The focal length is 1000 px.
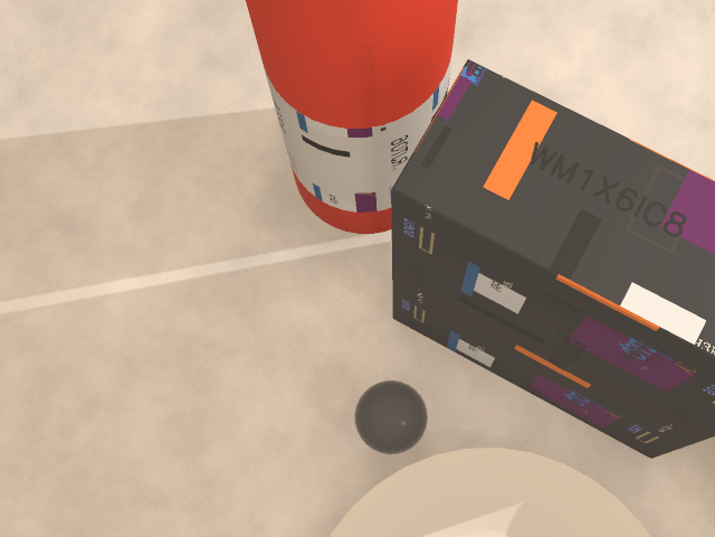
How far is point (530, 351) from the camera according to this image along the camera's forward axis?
0.48m

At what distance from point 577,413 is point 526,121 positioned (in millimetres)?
226

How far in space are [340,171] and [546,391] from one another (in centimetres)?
16.3

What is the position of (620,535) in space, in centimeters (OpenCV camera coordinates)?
(13.8, 14.0, 52.5)

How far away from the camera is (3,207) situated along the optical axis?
1.995 ft

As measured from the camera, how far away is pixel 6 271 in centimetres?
59.7

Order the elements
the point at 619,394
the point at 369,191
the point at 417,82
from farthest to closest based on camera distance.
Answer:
1. the point at 369,191
2. the point at 619,394
3. the point at 417,82

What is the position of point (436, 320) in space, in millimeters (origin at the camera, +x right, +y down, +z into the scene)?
(41, 27, 526)

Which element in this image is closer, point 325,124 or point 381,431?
point 325,124

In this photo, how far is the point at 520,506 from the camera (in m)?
0.54

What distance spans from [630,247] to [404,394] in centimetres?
20.1

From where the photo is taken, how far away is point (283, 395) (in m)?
0.57

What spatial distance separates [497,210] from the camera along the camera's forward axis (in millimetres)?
367

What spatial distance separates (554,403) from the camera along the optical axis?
55.5 cm

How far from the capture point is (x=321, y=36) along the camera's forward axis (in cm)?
37.0

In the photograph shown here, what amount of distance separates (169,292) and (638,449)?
281 millimetres

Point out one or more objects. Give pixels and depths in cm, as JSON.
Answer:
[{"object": "box", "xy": [607, 271], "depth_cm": 35.9}, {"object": "ball", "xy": [391, 417], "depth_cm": 52.6}]
